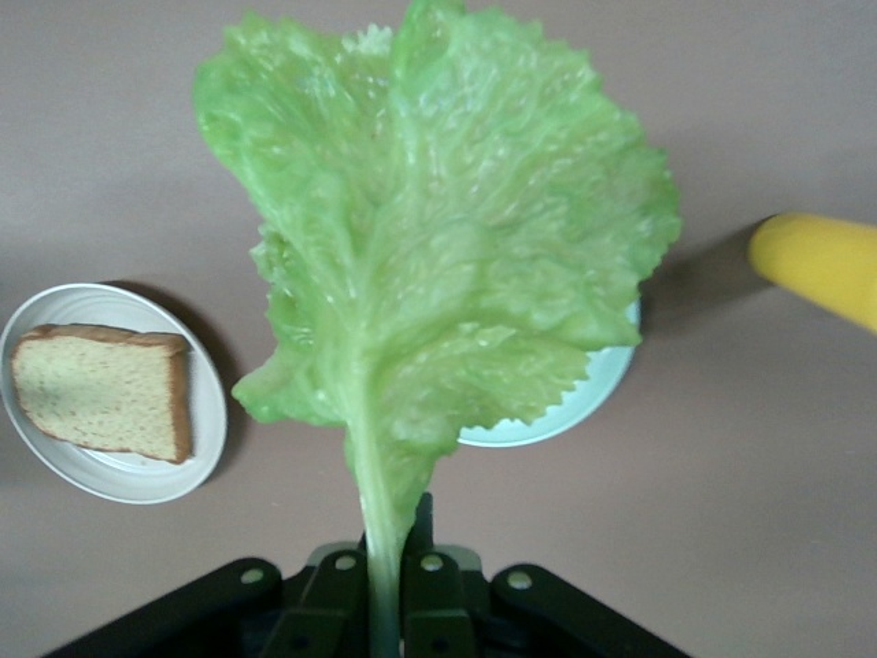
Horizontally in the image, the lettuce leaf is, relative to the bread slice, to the right.
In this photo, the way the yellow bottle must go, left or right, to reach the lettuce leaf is left.
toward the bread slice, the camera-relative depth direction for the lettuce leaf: farther
